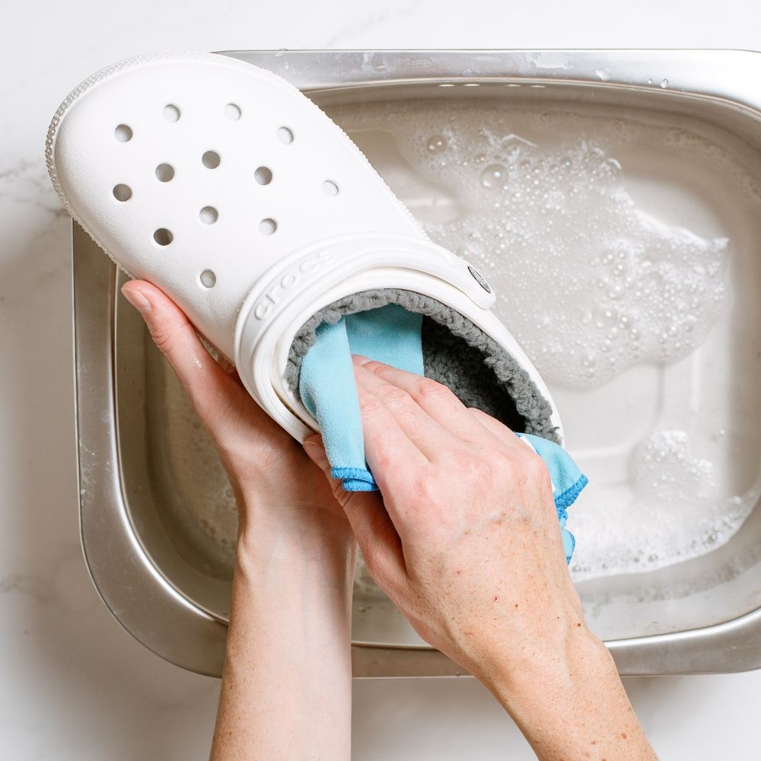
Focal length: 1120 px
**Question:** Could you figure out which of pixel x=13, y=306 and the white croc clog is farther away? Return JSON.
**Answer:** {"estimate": "pixel x=13, y=306"}

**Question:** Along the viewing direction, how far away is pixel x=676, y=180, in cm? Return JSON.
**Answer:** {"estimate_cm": 65.9}

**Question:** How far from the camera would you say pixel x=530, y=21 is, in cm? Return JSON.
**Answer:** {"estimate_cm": 61.6}

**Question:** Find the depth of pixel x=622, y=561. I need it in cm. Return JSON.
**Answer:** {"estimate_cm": 67.2}

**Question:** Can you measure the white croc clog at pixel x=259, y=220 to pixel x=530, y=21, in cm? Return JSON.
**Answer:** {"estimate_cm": 22.5}

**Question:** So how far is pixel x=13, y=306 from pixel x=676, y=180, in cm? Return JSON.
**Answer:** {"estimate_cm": 38.7}

